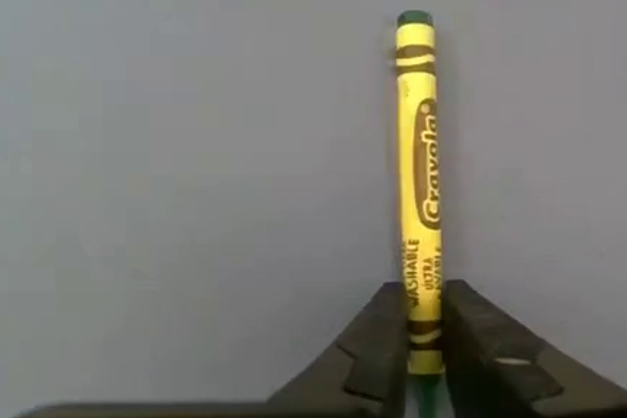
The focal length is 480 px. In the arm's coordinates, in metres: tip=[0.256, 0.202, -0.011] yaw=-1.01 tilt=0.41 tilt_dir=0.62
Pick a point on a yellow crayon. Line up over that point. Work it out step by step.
Yellow crayon: pixel (417, 168)
Spot straight below the gripper: (428, 308)
Gap right in the image ≈ -0.003 m
Gap up in the image ≈ 0.029 m
Image right, in the arm's axes = (cos(yaw), sin(yaw)) = (cos(-1.01), sin(-1.01)) = (0.532, -0.847)
Image up, in the arm's axes = (-sin(yaw), cos(yaw)) = (0.847, 0.532)
Move = gap right × image right + gap up × image up = -0.003 × (0.532, -0.847) + 0.029 × (0.847, 0.532) = (0.023, 0.018) m
New position = tip + move = (0.256, 0.202) + (0.023, 0.018) = (0.279, 0.220) m
Length of the move = √(0.023² + 0.018²) = 0.029 m
Already lined up (within 0.02 m)? 0.029 ≥ 0.02, so no
